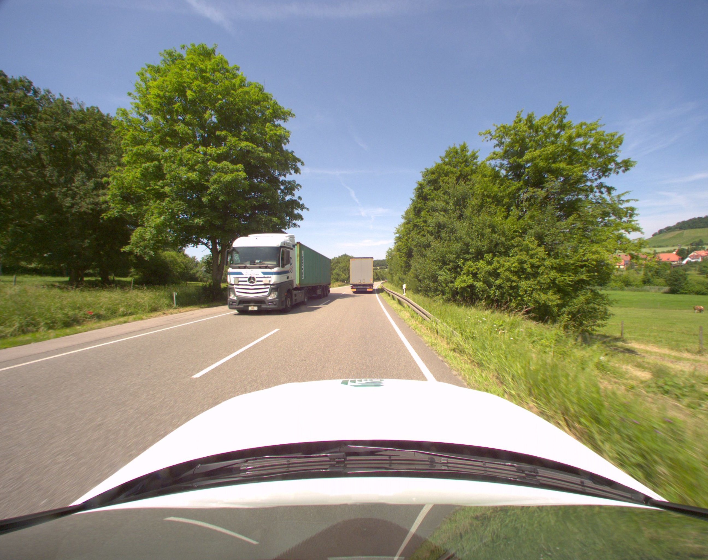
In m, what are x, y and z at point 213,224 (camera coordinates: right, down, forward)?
(-10.42, -3.77, 18.95)

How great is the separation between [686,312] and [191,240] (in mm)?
83220

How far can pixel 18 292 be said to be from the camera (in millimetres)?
9919

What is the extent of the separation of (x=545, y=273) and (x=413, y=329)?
267 inches

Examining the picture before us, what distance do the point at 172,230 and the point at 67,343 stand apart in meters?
11.5

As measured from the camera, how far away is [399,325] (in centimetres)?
891

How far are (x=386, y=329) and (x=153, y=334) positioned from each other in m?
6.92

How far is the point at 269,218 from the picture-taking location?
58.6 ft

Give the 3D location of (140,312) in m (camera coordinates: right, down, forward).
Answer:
(-12.33, 1.92, 14.93)

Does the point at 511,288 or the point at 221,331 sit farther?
the point at 511,288

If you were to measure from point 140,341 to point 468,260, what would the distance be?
41.6 ft

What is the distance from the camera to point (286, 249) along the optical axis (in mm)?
13218

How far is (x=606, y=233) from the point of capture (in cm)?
1104

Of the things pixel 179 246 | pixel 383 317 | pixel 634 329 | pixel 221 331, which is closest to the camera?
pixel 221 331

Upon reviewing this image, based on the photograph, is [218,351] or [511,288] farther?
[511,288]

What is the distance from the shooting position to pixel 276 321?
9996 mm

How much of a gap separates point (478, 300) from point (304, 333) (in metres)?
8.62

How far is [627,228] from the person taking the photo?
11.2 m

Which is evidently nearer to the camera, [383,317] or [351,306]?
[383,317]

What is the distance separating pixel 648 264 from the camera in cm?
977

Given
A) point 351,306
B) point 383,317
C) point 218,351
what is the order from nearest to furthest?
point 218,351 → point 383,317 → point 351,306

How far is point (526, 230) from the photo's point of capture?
11944 mm

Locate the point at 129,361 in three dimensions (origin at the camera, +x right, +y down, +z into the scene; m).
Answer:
(-4.54, 1.61, 5.22)
